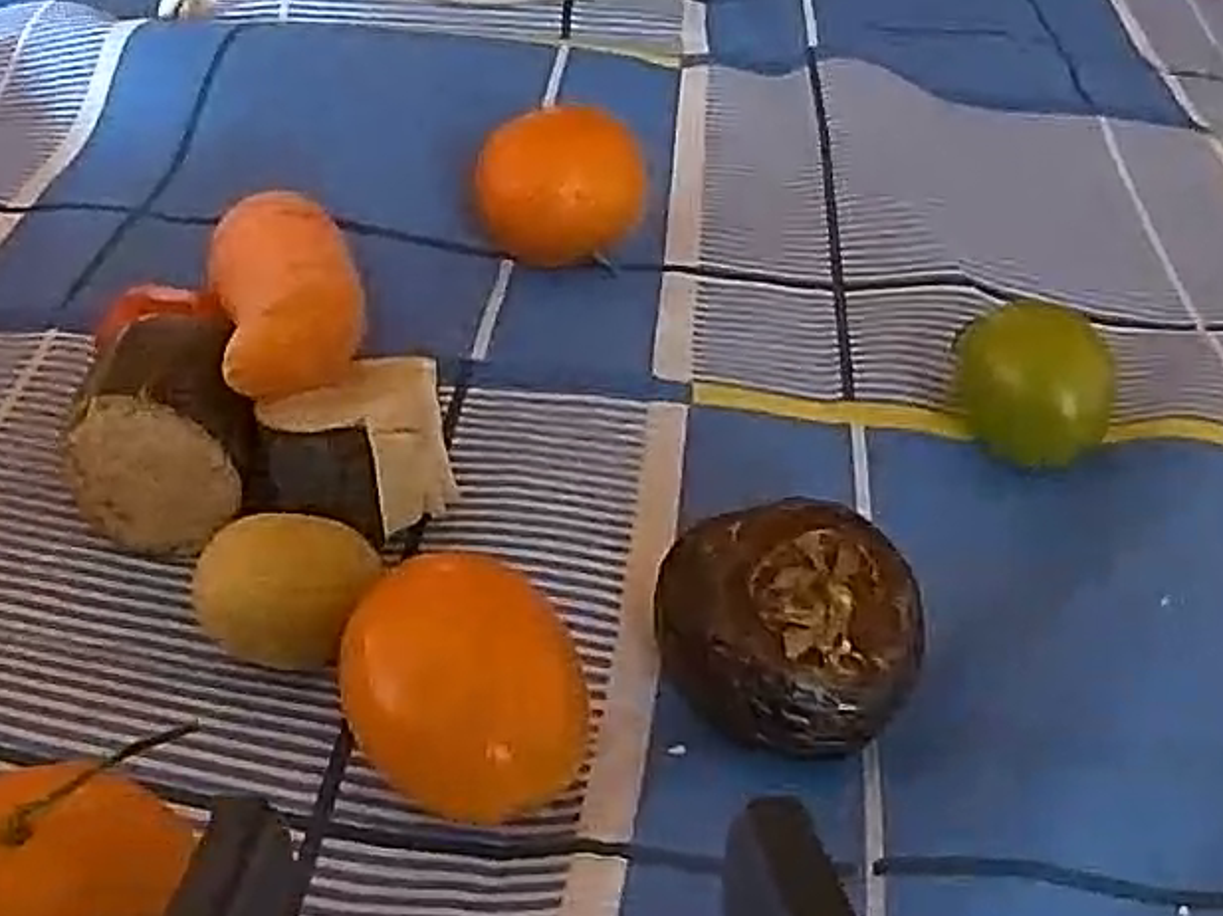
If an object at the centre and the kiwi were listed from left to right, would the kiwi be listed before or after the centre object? before
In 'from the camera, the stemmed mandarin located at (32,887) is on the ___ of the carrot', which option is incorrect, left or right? right
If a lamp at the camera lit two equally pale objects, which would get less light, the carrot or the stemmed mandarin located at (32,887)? the carrot
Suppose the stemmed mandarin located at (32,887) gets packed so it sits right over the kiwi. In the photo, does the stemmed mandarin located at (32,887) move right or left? right
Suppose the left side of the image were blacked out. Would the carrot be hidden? yes
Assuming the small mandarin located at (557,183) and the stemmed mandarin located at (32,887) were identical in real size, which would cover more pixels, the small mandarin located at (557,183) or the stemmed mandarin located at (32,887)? the stemmed mandarin
